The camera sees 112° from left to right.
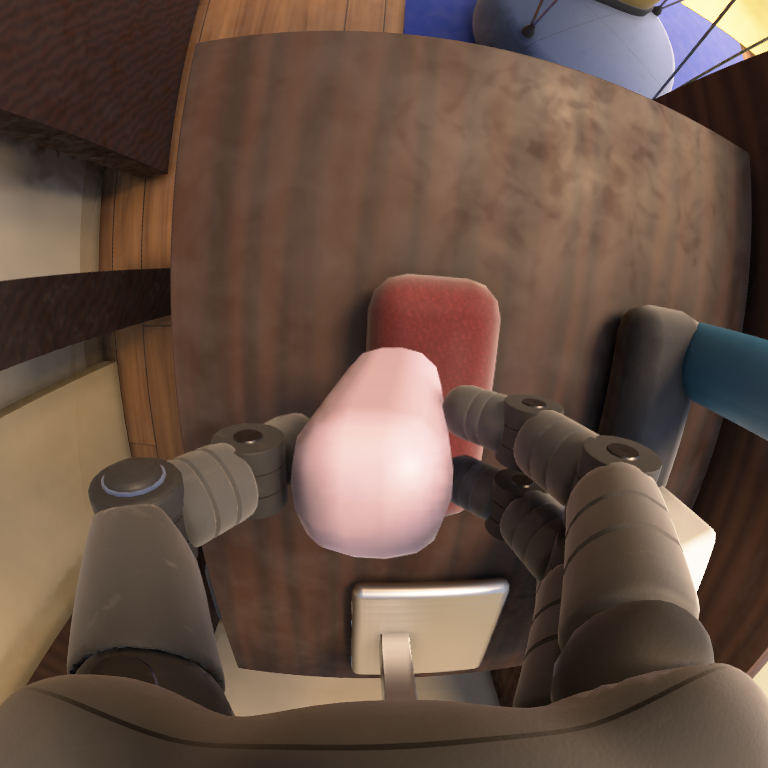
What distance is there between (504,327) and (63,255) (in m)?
0.992

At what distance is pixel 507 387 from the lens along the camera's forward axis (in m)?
0.302

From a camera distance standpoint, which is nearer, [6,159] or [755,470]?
[755,470]

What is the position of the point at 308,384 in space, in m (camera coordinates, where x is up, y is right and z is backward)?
(0.000, -0.057, -0.293)

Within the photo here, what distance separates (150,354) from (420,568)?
3.013 feet

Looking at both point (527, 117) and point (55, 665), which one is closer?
point (527, 117)

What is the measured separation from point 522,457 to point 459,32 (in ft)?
3.664

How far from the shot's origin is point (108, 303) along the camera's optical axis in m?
0.610

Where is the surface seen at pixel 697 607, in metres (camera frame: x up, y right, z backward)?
(-0.035, 0.049, -0.040)

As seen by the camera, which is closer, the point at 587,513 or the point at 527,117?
the point at 587,513

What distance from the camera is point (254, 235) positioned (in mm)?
260

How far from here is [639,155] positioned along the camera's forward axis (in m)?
0.250

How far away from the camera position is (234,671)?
3.040 feet

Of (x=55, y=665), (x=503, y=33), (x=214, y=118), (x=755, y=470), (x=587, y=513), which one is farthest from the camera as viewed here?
(x=503, y=33)

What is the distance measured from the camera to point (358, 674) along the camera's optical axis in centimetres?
40.3

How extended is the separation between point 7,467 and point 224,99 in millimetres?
768

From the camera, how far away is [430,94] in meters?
0.235

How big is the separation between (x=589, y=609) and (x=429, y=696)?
124.9 centimetres

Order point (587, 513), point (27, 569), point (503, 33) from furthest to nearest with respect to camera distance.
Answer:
point (503, 33)
point (27, 569)
point (587, 513)

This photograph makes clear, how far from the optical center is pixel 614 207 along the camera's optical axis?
0.263 meters

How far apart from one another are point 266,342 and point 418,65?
0.802 feet

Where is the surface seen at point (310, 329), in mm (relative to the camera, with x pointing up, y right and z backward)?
(40, -54, -282)

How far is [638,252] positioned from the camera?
27.5 centimetres
